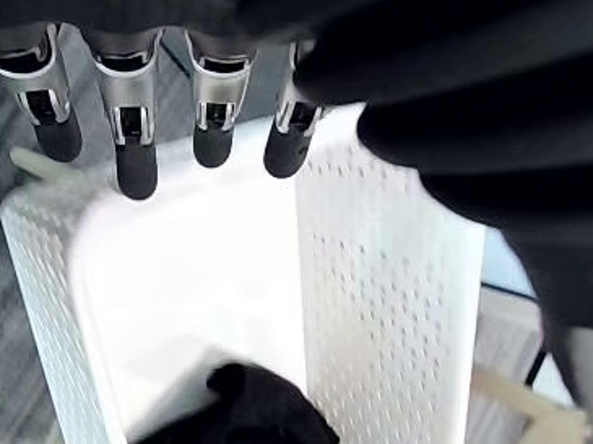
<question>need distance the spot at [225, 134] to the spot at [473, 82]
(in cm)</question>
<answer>10.4</answer>
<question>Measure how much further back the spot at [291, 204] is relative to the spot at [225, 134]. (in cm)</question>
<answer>25.9</answer>
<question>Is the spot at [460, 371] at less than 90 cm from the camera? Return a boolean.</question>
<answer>True</answer>
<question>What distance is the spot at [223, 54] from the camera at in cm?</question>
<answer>11.2</answer>
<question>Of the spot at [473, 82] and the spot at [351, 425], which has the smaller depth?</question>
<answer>spot at [473, 82]</answer>
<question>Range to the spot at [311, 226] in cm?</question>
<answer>42.8</answer>
